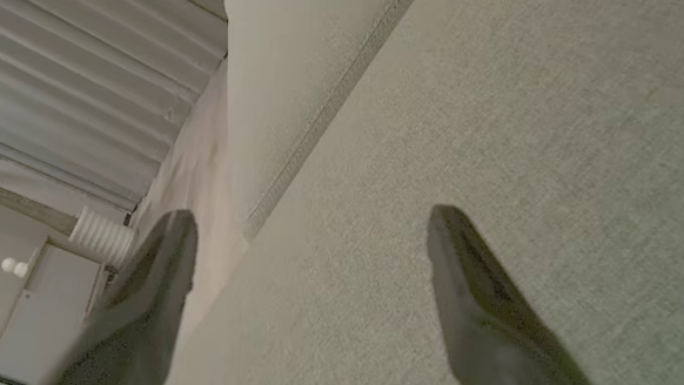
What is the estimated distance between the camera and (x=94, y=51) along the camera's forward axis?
3593 mm

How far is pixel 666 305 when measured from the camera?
0.158m

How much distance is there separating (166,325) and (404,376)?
0.157m

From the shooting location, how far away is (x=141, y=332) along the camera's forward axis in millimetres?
80

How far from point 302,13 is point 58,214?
316.7 centimetres

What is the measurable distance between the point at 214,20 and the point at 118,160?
122.0 cm

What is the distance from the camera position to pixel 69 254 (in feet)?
9.991

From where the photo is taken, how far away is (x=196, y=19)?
3612mm

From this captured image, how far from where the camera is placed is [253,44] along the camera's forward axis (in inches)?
36.39

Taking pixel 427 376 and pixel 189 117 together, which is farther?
pixel 189 117

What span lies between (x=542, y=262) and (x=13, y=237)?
3680mm

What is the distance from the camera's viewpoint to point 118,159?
13.033ft

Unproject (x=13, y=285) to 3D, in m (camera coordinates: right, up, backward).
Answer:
(-1.774, -0.507, -3.017)

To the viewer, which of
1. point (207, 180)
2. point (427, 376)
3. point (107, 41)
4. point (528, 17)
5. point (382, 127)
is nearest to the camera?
point (427, 376)

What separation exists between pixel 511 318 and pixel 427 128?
0.216 m

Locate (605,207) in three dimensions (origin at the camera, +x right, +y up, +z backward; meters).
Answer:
(0.082, -0.005, -0.185)

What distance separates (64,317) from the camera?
2.691 m

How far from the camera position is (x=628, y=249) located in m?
0.173

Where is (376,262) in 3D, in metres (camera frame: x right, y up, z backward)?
(0.016, -0.033, -0.273)

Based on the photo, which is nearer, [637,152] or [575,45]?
[637,152]

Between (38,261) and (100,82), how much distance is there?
1366 mm

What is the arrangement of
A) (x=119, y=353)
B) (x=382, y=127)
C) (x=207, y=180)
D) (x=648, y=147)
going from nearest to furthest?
(x=119, y=353), (x=648, y=147), (x=382, y=127), (x=207, y=180)
